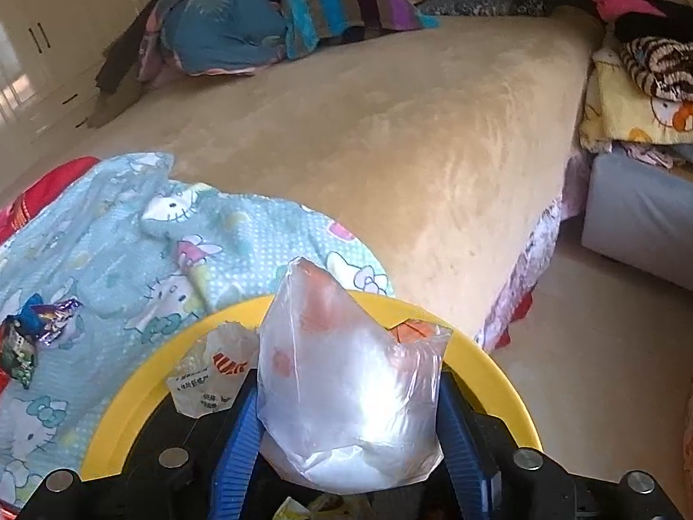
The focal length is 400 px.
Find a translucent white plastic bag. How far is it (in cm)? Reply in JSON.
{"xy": [347, 397], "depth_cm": 9.4}
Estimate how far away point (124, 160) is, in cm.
62.7
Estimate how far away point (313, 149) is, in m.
0.496
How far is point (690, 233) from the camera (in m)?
0.546
